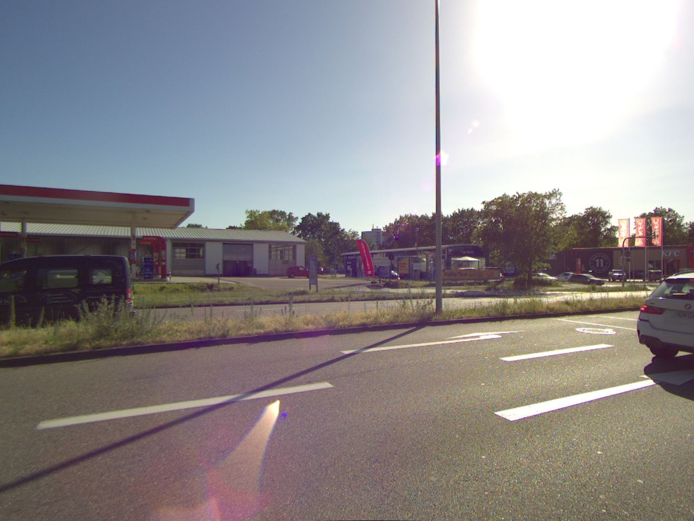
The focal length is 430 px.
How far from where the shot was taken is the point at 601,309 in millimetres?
13739

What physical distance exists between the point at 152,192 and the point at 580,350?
30575 mm

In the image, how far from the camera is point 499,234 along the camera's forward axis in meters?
35.2

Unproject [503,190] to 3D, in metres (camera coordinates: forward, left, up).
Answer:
(38.54, -14.51, 6.17)

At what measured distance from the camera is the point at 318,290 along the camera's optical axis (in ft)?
77.3

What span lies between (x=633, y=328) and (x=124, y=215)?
40856mm

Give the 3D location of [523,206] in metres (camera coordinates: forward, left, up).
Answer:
(36.55, -15.53, 4.58)

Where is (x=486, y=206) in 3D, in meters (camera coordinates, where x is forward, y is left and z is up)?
(40.04, -13.34, 4.96)

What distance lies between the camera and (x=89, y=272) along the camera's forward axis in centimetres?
993

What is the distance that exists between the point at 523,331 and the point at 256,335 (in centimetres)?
569

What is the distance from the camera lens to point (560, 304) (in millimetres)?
13198

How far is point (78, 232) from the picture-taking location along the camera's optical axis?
49250mm

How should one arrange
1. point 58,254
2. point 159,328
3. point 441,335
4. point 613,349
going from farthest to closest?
point 58,254 → point 441,335 → point 159,328 → point 613,349

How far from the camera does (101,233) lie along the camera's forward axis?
165 feet

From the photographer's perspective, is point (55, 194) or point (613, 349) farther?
point (55, 194)

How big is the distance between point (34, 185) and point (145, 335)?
26.9 m

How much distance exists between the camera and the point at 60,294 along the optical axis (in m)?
9.65

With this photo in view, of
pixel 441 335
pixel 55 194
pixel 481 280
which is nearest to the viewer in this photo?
pixel 441 335

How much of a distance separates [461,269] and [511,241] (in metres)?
6.54

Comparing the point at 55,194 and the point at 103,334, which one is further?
the point at 55,194

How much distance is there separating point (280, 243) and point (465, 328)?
51970mm

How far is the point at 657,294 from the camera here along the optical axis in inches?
239

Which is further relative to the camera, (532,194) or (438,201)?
(532,194)
